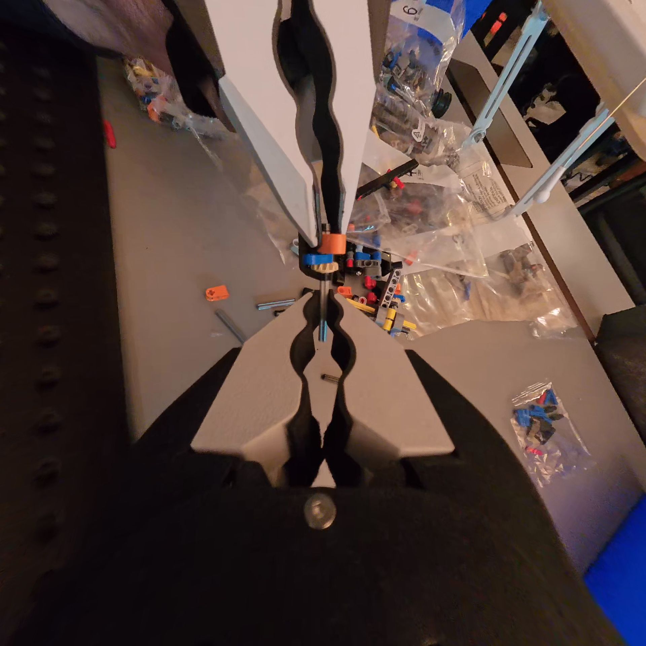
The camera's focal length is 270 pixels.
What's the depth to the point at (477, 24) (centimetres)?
188.5 centimetres, roughly.
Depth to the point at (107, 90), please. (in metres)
Maybe 0.230 metres.
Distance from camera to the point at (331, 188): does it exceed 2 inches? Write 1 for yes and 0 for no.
1
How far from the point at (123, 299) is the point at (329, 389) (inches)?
6.2 inches
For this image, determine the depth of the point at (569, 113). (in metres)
The point at (569, 113) sits about 1.523 metres away.
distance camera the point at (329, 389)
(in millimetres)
I'd estimate 211 millimetres.
